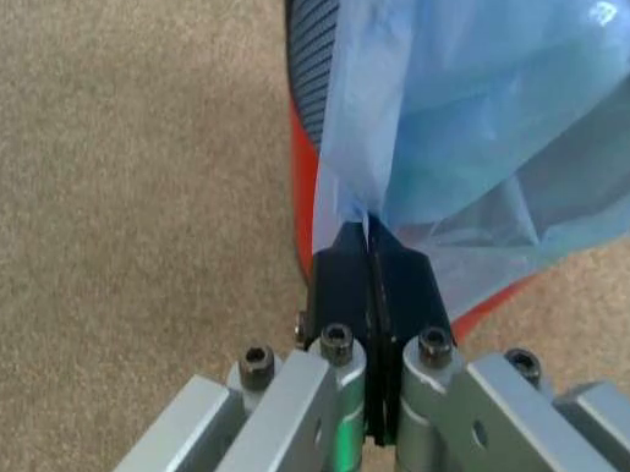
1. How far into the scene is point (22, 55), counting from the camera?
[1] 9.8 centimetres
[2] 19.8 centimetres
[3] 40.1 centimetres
3
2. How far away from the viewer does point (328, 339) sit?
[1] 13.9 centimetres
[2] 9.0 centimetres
2
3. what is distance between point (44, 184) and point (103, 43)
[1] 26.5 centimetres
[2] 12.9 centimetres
2
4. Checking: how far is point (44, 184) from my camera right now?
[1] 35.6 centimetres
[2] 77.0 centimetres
1
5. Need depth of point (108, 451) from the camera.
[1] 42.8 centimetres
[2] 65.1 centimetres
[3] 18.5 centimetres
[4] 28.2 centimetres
4
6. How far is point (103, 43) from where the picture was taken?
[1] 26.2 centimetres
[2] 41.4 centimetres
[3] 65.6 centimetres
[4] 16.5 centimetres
2
